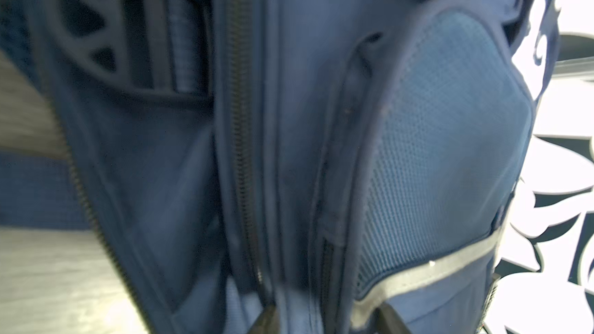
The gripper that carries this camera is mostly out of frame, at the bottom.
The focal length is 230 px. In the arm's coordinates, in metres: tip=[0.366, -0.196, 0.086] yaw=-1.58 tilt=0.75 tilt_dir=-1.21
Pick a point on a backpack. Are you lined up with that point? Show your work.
Backpack: pixel (405, 84)
Where the gripper would land if it went straight down: (323, 320)
Offset right in the image ~ 0.013 m
Offset up in the image ~ 0.084 m
Image right, in the arm's axes = (cos(yaw), sin(yaw)) = (cos(-1.58), sin(-1.58)) = (-0.009, -1.000)
Image up, in the arm's axes = (-sin(yaw), cos(yaw)) = (1.000, -0.009)
Move = offset right * image right + offset up * image up = 0.013 * (-0.009, -1.000) + 0.084 * (1.000, -0.009) = (0.084, -0.014) m
Goal = tip + move = (0.366, -0.196) + (0.084, -0.014) = (0.450, -0.210) m
Distance to move = sqrt(0.084**2 + (-0.014)**2) = 0.085 m
Lined up (within 0.02 m)? 0.085 >= 0.02, so no
